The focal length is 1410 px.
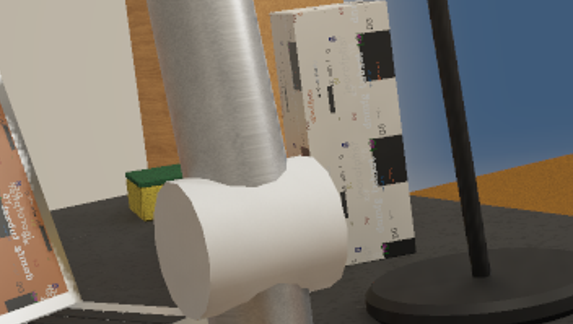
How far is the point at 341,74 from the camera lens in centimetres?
103.2

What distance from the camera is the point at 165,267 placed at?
22.46 inches

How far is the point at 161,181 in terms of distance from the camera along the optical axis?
135.5 cm

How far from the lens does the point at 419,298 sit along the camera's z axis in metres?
0.851

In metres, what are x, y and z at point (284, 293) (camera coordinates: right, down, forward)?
(-0.001, 0.051, 0.550)

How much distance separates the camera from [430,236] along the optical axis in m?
1.114

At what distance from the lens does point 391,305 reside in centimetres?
85.3

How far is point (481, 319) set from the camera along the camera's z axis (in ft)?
2.683

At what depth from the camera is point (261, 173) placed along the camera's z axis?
0.547 m

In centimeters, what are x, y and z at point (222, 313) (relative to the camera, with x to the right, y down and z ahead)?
(-2.5, 5.9, 55.3)
